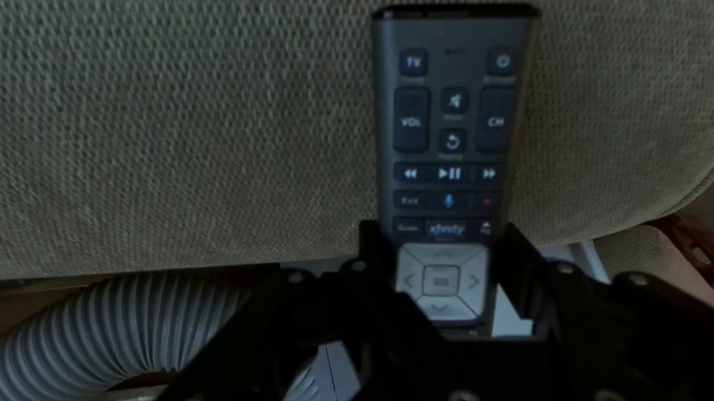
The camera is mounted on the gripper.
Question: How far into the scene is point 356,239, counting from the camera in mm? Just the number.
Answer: 210

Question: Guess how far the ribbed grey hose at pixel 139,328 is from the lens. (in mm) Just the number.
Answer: 463

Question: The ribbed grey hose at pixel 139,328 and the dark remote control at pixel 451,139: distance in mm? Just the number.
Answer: 464

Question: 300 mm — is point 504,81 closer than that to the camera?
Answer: Yep

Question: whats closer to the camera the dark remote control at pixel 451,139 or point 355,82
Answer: dark remote control at pixel 451,139

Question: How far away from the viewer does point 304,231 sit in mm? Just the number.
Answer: 202

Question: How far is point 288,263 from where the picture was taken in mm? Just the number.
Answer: 242

